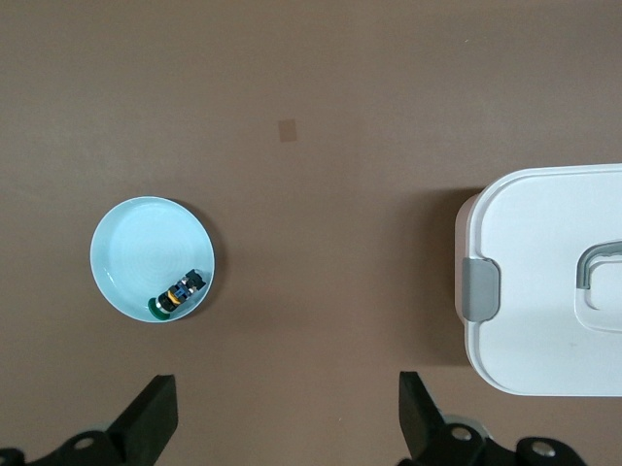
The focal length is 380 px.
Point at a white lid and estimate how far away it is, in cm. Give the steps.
Location: (551, 342)
Edge pixels: (543, 169), (543, 394)
Apparent size = 394 - 169 = 225 px
Real size ≈ 23.2 cm
Distance = focal length · real size / apparent size = 380 · 23.2 / 225 = 39.2 cm
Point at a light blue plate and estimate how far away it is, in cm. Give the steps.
Location: (150, 242)
Edge pixels: (90, 259), (214, 259)
Apparent size = 214 - 90 = 124 px
Real size ≈ 18.4 cm
Distance = focal length · real size / apparent size = 380 · 18.4 / 124 = 56.4 cm
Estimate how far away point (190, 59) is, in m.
0.522
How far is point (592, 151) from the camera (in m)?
0.498
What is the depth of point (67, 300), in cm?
58.0
